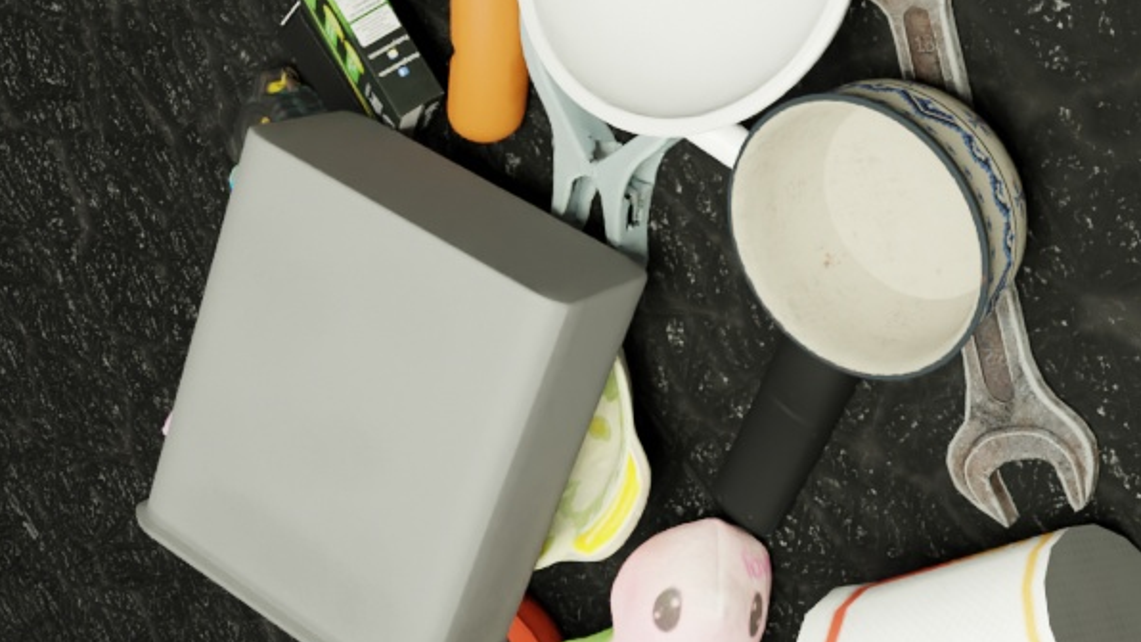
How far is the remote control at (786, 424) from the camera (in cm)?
81.2
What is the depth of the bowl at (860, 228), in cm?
68.1
